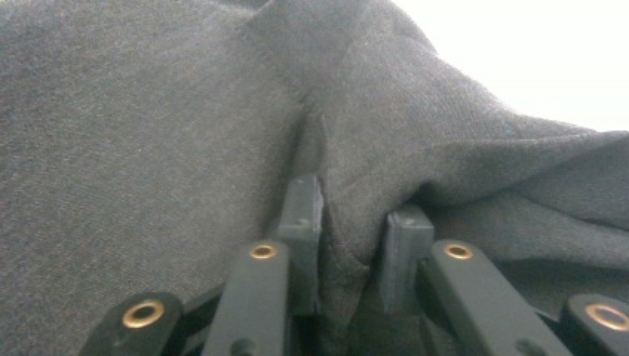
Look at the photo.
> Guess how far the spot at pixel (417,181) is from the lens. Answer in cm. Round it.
9 centimeters
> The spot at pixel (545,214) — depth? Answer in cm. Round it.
10 centimeters
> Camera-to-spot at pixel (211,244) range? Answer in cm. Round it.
13 centimeters
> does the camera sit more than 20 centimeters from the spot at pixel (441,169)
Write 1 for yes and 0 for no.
0
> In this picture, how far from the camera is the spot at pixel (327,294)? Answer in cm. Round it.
9 centimeters
